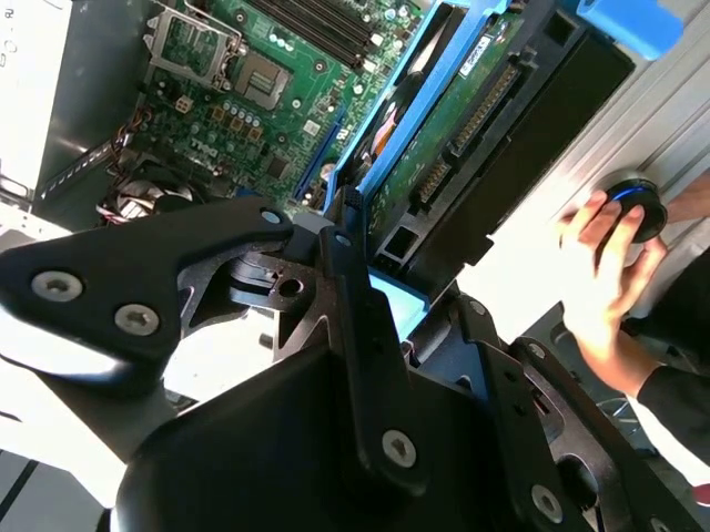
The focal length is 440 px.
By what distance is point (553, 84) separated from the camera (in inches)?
4.14

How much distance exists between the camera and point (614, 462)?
0.092 metres

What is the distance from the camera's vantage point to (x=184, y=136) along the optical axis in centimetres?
41.4

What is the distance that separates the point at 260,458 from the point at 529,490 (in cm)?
4.4

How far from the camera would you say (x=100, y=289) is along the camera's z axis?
0.069 meters

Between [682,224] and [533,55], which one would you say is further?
[682,224]

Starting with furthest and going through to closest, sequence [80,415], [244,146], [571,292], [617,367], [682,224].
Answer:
[682,224] > [617,367] > [571,292] > [244,146] > [80,415]

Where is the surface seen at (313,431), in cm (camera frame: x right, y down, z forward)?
(-0.6, 2.7, 6.9)

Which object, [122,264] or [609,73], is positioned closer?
[122,264]

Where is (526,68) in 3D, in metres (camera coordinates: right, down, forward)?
(0.042, -0.047, 0.105)

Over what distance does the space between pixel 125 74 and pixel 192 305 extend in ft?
1.114

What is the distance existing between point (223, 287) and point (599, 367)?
26.04 inches

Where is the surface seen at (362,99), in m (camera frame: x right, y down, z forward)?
(0.008, -0.149, 0.396)

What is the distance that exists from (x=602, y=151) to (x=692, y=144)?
0.288 ft

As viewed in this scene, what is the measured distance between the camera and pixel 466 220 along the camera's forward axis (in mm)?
124

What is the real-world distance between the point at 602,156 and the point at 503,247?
0.137 meters

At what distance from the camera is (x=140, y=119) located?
1.323 feet

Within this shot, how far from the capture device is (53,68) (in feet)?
0.827

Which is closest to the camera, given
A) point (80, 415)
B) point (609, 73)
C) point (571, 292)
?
point (80, 415)

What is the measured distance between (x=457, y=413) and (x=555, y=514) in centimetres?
2.4

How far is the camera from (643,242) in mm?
441

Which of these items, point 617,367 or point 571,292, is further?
point 617,367

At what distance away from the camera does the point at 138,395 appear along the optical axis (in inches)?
2.63
